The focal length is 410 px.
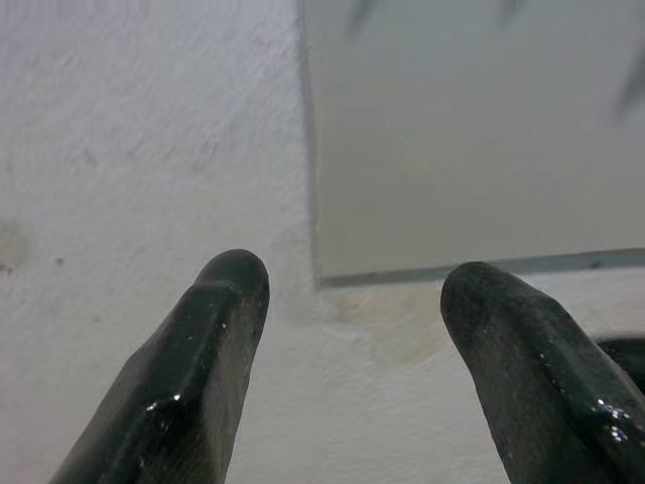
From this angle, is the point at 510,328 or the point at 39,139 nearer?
the point at 510,328

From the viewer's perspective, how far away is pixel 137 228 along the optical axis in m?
0.183

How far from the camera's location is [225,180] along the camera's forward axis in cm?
17.8

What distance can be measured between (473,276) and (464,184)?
10.0 cm

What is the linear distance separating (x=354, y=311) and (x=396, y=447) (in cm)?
9.9

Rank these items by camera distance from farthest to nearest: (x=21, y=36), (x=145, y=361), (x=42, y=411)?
(x=42, y=411) > (x=21, y=36) > (x=145, y=361)

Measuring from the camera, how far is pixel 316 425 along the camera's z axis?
24.0 cm

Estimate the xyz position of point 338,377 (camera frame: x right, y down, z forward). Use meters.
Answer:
(0.008, 0.074, 0.225)

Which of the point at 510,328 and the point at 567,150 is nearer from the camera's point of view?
the point at 510,328

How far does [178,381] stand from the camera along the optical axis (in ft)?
0.193

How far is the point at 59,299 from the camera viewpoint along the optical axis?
19.6 cm

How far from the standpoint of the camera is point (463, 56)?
0.163 meters

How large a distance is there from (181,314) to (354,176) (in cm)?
12.2

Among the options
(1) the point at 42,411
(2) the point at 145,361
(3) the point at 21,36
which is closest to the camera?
(2) the point at 145,361

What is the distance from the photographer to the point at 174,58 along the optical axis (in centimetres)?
16.1

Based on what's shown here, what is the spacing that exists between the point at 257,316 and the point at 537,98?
149mm

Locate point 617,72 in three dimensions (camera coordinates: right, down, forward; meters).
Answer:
(0.119, -0.069, 0.167)

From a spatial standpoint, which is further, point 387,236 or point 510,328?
point 387,236

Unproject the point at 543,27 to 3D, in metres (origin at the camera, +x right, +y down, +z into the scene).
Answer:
(0.086, -0.084, 0.160)

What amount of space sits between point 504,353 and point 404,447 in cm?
19.9

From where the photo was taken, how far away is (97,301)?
0.641 feet

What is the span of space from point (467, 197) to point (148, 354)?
6.08 inches

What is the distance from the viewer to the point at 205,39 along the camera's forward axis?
159mm
